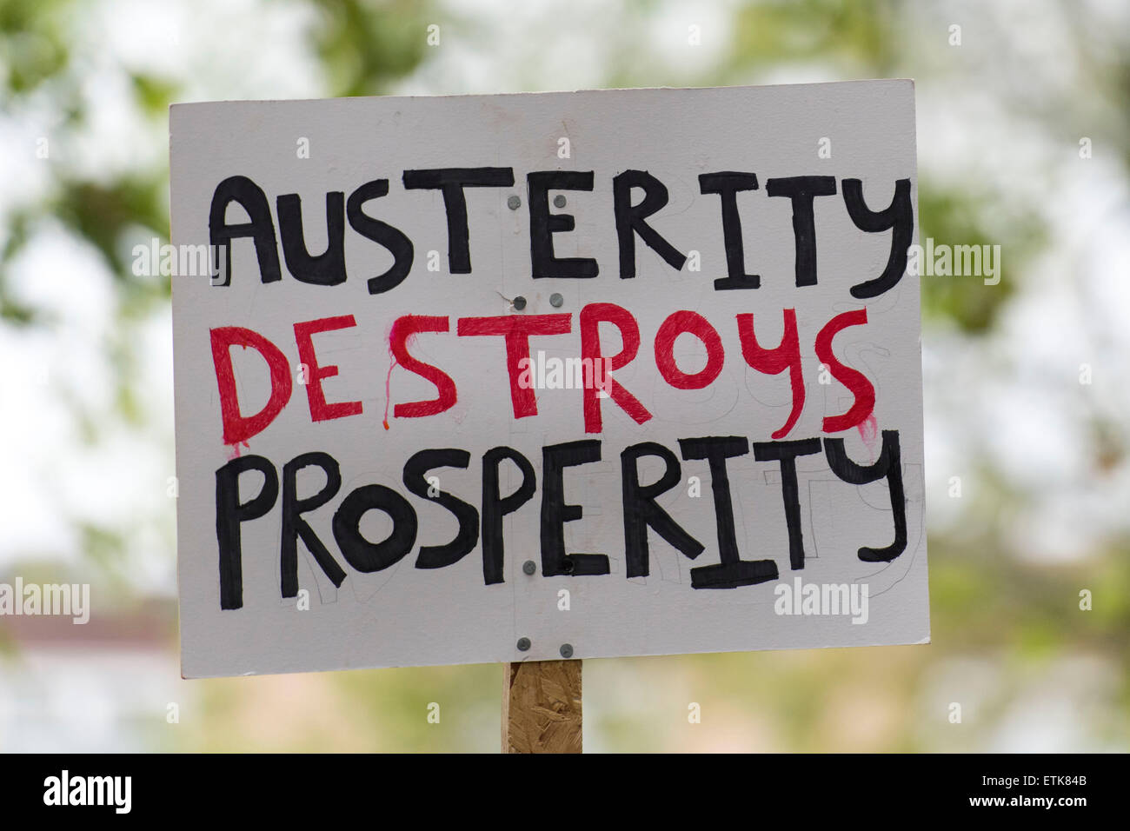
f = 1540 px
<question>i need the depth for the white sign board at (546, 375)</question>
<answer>Approximately 112.8 cm.</answer>
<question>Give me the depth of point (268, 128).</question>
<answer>Approximately 112.8 cm.</answer>
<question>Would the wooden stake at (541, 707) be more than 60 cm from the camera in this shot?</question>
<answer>Yes.</answer>
